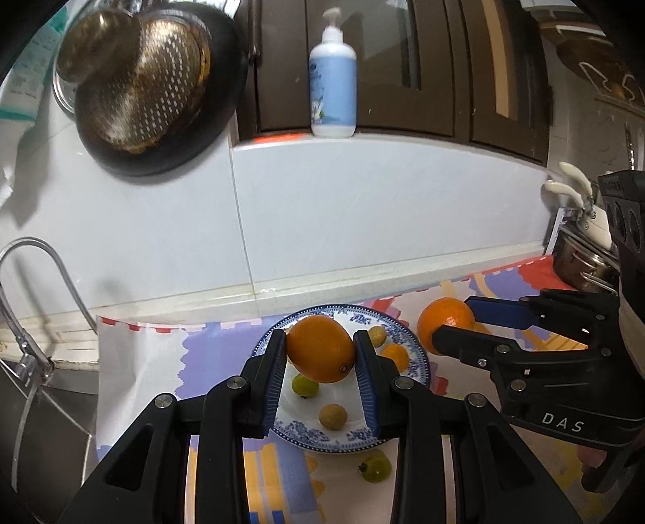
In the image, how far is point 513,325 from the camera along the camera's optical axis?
0.125 m

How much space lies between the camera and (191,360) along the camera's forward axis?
297 millimetres

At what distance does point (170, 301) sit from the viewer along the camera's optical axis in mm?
327

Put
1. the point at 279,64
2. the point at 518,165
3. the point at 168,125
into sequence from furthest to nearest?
the point at 518,165, the point at 279,64, the point at 168,125

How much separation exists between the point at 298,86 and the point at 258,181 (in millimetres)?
159

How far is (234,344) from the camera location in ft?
1.051

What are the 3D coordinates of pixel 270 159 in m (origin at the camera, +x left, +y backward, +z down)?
(0.057, -0.264, -0.133)

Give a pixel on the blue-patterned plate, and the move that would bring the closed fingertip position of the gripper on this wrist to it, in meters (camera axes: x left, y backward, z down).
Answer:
(419, 363), offset (-0.123, -0.141, 0.074)

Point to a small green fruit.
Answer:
(376,466)

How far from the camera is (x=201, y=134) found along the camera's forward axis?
0.687 feet

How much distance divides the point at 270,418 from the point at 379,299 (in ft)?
1.089

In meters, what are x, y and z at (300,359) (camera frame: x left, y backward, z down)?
(0.008, -0.104, 0.037)

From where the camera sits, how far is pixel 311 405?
244mm

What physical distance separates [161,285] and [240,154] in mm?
219

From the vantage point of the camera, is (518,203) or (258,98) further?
(518,203)

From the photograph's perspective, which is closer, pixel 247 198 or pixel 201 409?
pixel 201 409

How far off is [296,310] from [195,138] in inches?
10.70

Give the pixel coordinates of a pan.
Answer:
[157, 93]

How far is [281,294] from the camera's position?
35.4cm

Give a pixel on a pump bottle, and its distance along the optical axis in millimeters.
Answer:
(333, 81), 230 millimeters

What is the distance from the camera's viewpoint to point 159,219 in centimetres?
26.4
